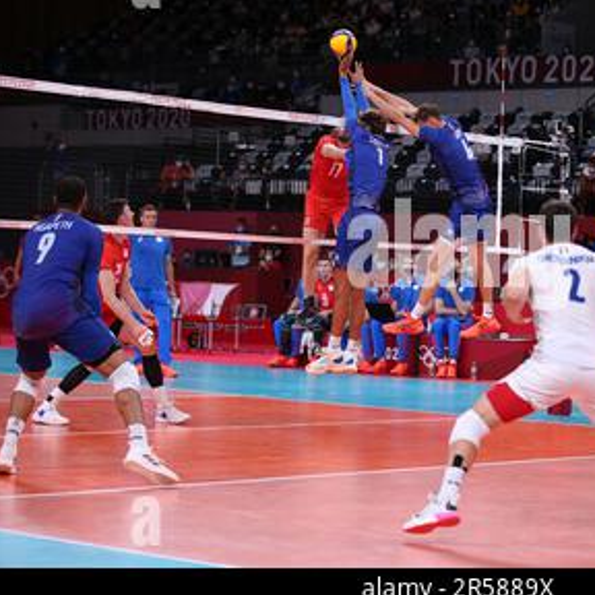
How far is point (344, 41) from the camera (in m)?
13.094
